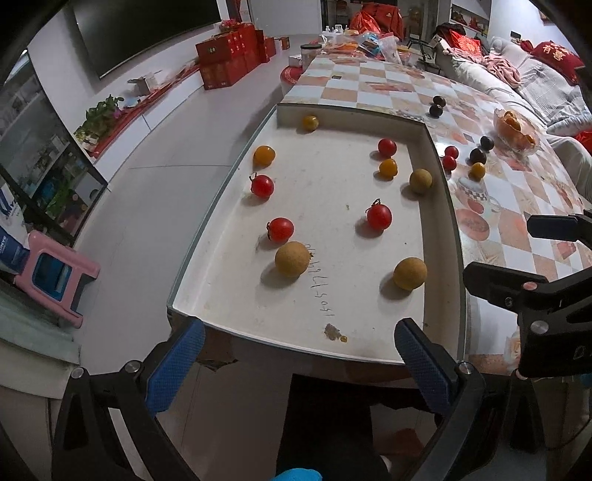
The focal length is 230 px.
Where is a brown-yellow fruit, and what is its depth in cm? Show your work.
Position in the image: (292, 258)
Opposite edges: (278, 271), (305, 248)
Size in pixels = √((305 − 278)² + (271 − 248)²) = 35 px
True size ≈ 2.6 cm
Depth = focal length × true size ÷ size in pixels = 230 × 2.6 ÷ 35 = 17.1 cm
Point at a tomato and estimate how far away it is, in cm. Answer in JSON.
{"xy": [379, 216], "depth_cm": 18.3}
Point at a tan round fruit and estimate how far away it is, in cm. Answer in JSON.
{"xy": [420, 181], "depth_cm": 20.1}
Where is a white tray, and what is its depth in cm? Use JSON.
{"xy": [229, 284], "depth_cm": 18.2}
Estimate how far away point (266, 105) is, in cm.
138.4
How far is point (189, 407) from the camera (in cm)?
59.9
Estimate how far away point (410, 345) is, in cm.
8.7
